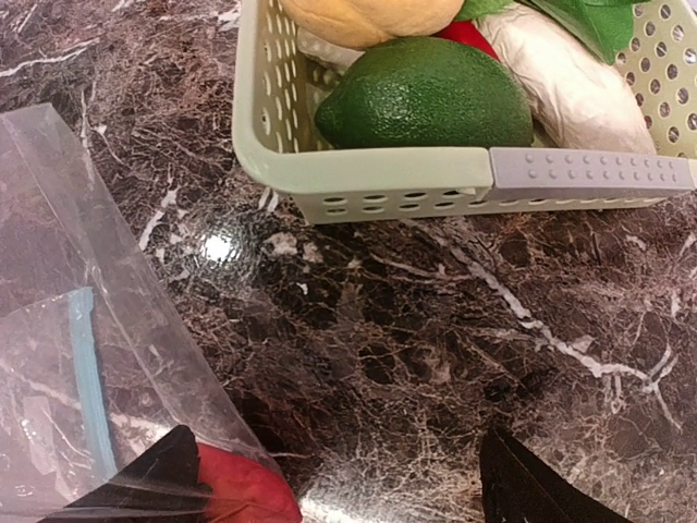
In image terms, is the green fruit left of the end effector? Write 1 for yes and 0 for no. 0
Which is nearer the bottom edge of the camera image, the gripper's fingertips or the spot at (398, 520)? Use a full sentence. The spot at (398, 520) is closer to the bottom edge than the gripper's fingertips.
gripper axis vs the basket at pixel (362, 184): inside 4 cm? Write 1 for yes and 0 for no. 0
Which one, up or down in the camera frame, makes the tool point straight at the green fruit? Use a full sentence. For pointing at the green fruit, the required shift in the wrist image is up.
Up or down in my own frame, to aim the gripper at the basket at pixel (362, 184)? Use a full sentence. In the gripper's own frame, the vertical direction toward the basket at pixel (362, 184) is up.
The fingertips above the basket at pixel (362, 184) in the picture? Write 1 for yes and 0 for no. 0.
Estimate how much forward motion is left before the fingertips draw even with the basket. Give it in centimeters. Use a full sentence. The approach-axis offset between the TCP and the basket is 2.4 cm.
